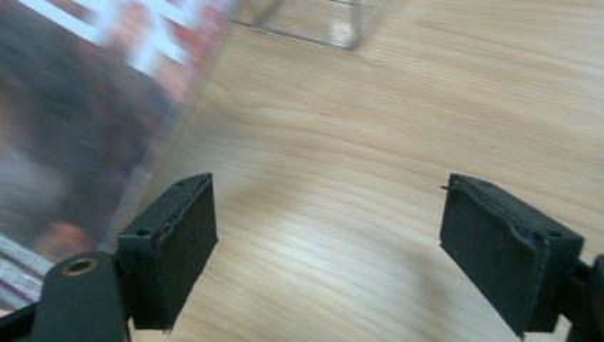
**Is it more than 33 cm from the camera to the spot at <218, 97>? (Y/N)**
N.

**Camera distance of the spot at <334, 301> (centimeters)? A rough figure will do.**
The camera is 12 cm from the spot at <334, 301>.

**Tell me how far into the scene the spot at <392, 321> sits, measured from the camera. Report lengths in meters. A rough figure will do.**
I'd say 0.12 m.

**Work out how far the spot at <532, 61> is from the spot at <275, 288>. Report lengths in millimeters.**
~179 mm

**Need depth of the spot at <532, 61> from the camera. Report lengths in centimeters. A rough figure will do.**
17 cm from the camera.

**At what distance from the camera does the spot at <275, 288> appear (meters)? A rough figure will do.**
0.13 m from the camera.

